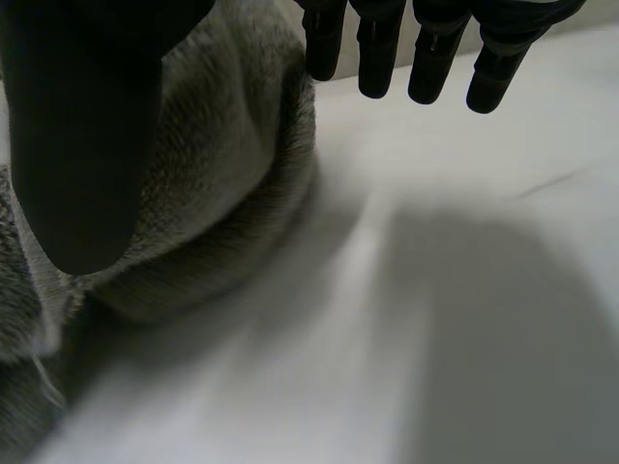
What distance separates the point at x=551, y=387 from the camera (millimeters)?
Its depth is about 121 millimeters.

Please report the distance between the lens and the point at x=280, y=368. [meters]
The point at x=280, y=368 sits about 0.161 meters away.

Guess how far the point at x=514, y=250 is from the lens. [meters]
The depth is 0.176 meters.

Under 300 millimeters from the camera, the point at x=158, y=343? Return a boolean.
True

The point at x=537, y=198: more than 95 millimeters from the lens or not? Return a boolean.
True

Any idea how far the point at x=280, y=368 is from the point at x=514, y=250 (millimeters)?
approx 119 millimeters

